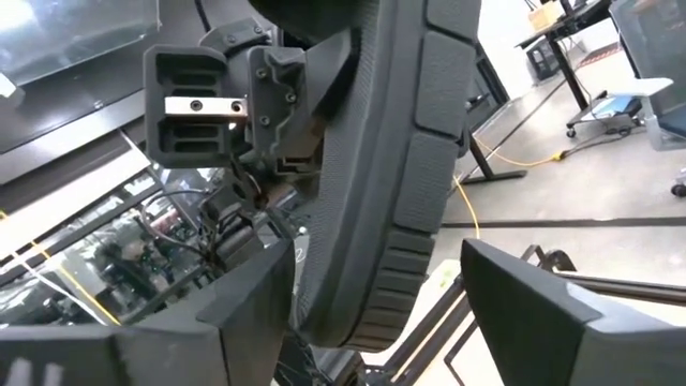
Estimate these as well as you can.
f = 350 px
<question>Which way in the onboard image, up or down, gets the tool pointing at the black slide seen at (393, 132)?</question>
<answer>up</answer>
